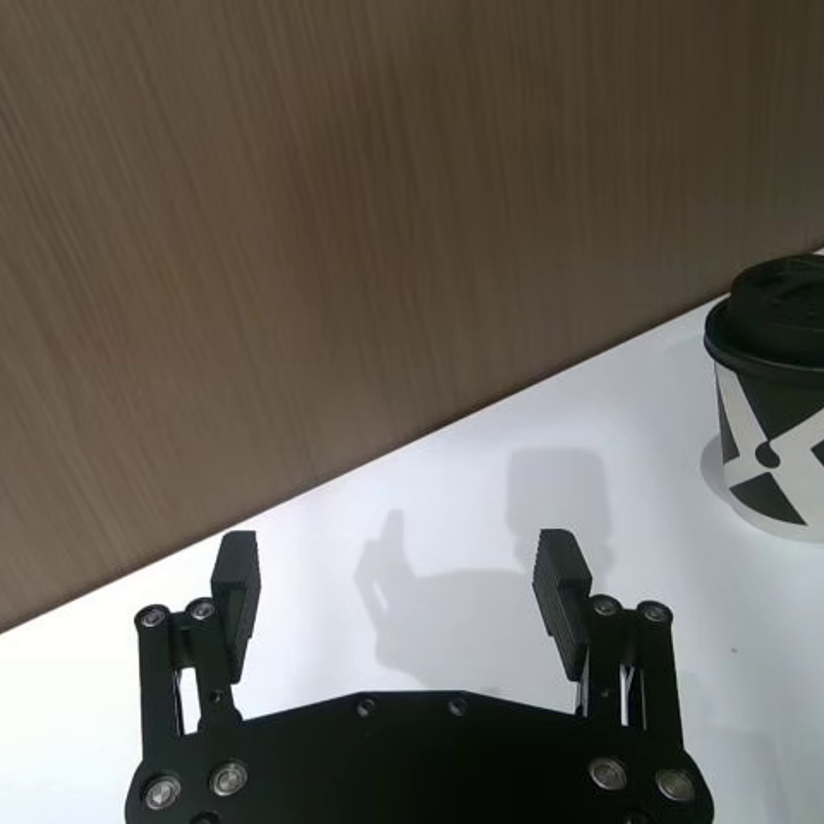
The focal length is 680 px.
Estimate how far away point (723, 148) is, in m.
0.469
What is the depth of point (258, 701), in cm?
27.9
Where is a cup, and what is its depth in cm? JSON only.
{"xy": [814, 335], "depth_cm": 24.8}
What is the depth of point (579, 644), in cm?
13.9
